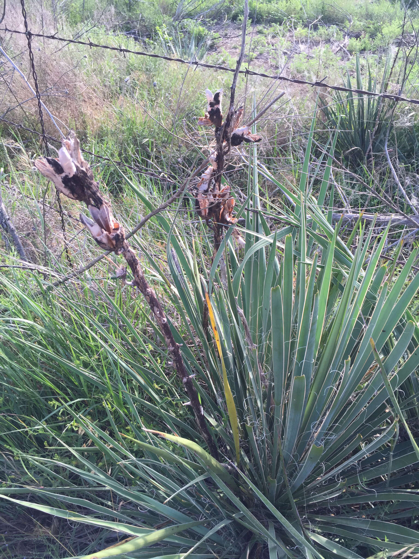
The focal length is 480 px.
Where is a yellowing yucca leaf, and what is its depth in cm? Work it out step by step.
Pixel: (225, 379)
Opposite edges: (206, 294), (238, 460)
Size in the image = √((238 − 206)² + (460 − 294)²) = 169 px
True size ≈ 22.6 cm
Depth = focal length × true size / size in the image = 480 × 22.6 / 169 = 64.2 cm
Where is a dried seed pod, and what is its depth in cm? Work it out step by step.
Pixel: (71, 172)
Opposite edges: (58, 152), (98, 207)
Size in the image = √((98 − 58)² + (207 − 152)²) = 68 px
True size ≈ 7.5 cm
Depth = focal length × true size / size in the image = 480 × 7.5 / 68 = 52.9 cm
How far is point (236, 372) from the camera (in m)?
0.825
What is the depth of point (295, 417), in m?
0.679
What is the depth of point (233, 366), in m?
0.838
